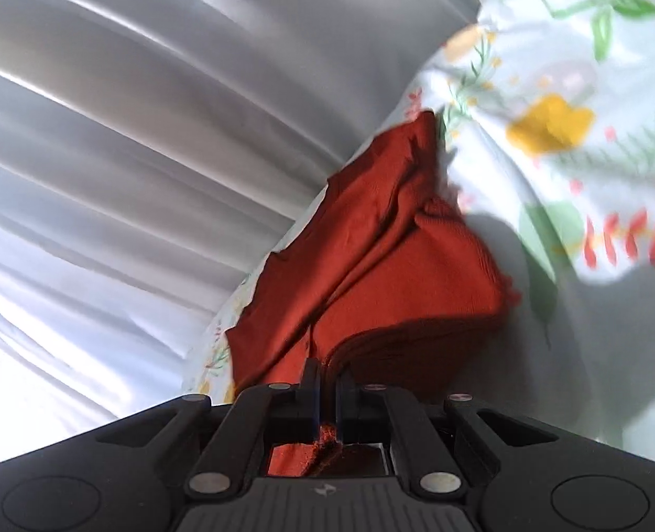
What depth does the camera see the floral sheet at column 609, row 184 at? (in meters)
Answer: 0.181 m.
distance from camera to pixel column 267, row 370? (in meters)
Answer: 0.506 m.
How far back from the lens is pixel column 609, row 404? (in meters)
Answer: 0.147 m.
Report the depth value at pixel column 44, row 252. (in meters)
Answer: 0.738 m.
